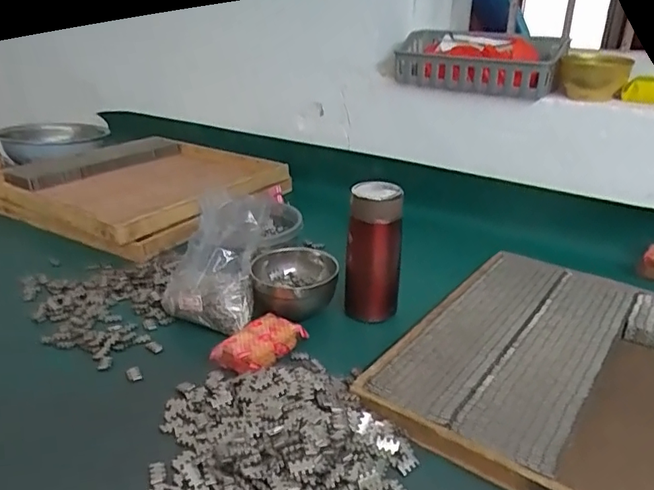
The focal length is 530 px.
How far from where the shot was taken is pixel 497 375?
52.1 centimetres

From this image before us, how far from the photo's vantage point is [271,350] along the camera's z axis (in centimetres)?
56.1

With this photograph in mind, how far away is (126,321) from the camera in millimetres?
639

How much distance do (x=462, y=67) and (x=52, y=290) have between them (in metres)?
0.681

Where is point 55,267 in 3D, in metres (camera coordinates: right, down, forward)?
(-0.420, 0.035, 0.820)

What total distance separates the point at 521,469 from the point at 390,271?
0.905ft

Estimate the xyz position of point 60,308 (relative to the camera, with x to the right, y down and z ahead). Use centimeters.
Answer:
(-33.4, 8.0, 66.4)

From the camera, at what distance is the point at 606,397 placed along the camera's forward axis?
19.44 inches

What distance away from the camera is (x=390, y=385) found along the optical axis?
50.2 cm

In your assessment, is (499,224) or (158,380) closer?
(158,380)

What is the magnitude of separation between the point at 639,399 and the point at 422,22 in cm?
78.2

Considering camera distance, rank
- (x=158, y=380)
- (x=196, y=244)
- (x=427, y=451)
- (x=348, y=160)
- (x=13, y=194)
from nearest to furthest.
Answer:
(x=427, y=451)
(x=158, y=380)
(x=196, y=244)
(x=13, y=194)
(x=348, y=160)

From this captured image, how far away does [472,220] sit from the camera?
0.934 m

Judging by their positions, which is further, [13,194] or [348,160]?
[348,160]

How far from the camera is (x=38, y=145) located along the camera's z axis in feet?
3.920

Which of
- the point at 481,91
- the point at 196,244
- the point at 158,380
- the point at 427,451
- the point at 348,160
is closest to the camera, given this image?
the point at 427,451

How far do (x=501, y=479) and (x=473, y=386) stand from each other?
10.1 cm

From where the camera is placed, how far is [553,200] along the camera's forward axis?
85.0 centimetres

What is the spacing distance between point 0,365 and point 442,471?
0.469 meters

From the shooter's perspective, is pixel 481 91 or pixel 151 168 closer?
pixel 481 91

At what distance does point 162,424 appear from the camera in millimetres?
485

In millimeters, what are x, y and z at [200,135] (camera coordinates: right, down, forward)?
(-317, -275, 1328)

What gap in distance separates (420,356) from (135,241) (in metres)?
0.468
